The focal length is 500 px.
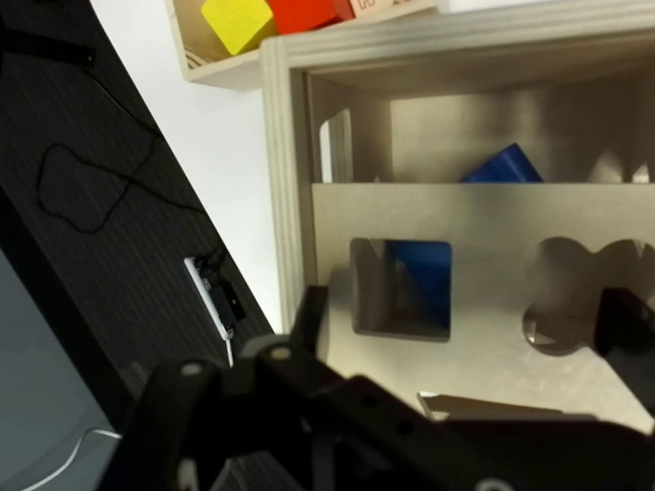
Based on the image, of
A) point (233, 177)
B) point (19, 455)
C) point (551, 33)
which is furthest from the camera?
point (19, 455)

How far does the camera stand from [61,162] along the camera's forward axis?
140.4cm

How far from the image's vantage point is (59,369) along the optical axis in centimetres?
137.2

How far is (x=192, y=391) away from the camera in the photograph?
10.2 centimetres

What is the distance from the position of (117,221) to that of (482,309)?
1360mm

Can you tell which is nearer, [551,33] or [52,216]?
[551,33]

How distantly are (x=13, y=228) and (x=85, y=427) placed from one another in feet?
1.930

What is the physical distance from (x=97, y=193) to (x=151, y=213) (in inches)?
6.76

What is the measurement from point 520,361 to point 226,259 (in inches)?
45.71

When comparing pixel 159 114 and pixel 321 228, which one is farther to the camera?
pixel 159 114

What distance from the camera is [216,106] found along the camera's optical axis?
0.331m

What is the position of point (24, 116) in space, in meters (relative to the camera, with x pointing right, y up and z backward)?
(-0.811, 0.347, -1.420)

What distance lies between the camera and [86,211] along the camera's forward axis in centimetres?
140.5

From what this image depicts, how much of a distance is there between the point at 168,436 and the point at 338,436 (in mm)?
30

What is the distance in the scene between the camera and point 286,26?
23.7 cm

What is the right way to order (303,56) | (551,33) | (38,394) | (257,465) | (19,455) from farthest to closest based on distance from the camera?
(257,465)
(38,394)
(19,455)
(303,56)
(551,33)

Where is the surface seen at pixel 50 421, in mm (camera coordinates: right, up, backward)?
(-674, -433, -1283)

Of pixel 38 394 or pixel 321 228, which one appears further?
pixel 38 394

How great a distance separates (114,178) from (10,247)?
0.367 meters

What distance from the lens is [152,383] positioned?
10.6 cm

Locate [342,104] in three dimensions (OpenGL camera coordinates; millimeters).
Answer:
(6, 55, -197)

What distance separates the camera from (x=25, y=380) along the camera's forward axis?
128.9cm

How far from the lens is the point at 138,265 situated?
1382mm
